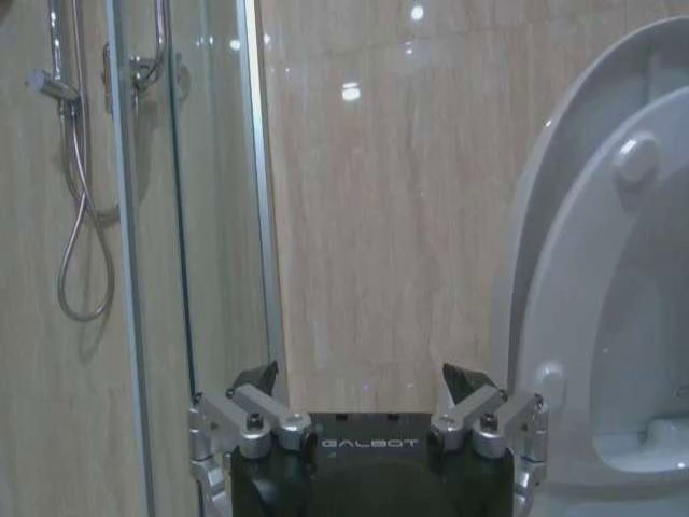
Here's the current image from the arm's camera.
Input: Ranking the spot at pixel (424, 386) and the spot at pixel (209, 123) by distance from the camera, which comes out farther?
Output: The spot at pixel (424, 386)
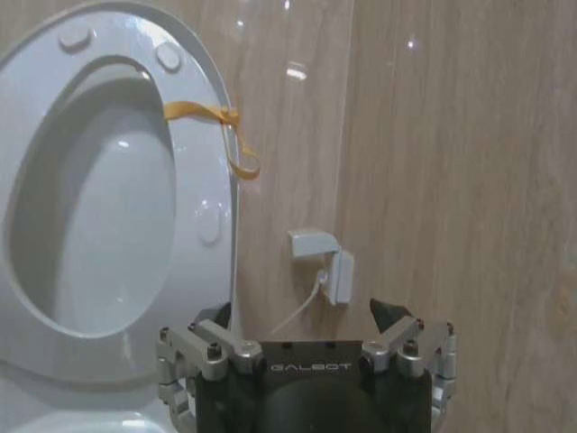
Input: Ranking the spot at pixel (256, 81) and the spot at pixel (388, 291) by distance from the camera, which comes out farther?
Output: The spot at pixel (256, 81)
